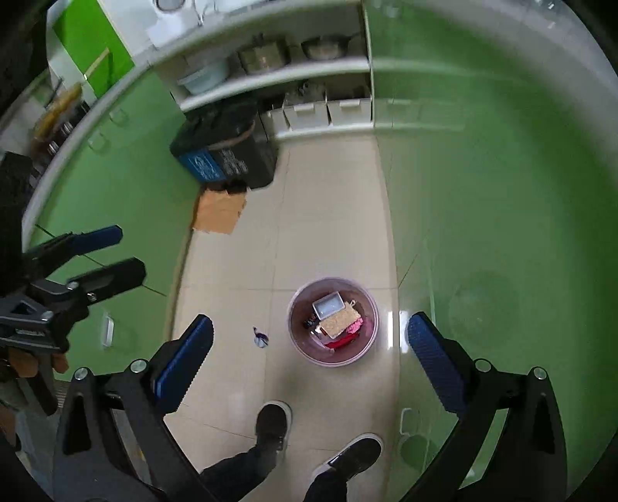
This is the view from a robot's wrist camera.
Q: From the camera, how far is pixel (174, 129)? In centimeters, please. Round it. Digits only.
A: 89
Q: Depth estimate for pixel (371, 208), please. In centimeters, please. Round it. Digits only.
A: 94
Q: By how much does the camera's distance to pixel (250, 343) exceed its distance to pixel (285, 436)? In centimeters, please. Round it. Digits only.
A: 19
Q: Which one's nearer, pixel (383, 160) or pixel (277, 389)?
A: pixel (277, 389)
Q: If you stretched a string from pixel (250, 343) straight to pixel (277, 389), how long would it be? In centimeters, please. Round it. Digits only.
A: 20
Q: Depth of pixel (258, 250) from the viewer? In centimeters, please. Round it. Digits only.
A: 97
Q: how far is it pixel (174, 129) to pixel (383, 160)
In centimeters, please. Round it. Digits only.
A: 98
